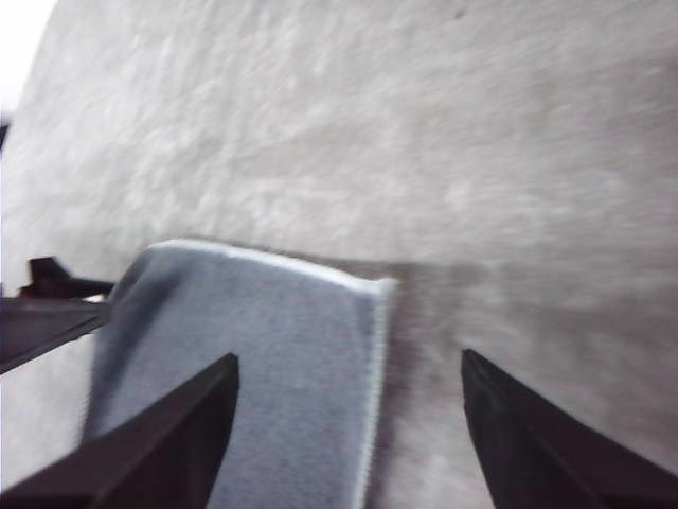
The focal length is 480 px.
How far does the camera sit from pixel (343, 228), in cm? 21.3 cm.
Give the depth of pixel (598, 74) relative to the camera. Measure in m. 0.155 m.
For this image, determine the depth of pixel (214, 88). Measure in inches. 13.0 in.
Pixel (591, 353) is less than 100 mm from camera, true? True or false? False.
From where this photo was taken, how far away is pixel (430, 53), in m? 0.206 m.
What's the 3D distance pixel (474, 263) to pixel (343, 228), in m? 0.067 m.
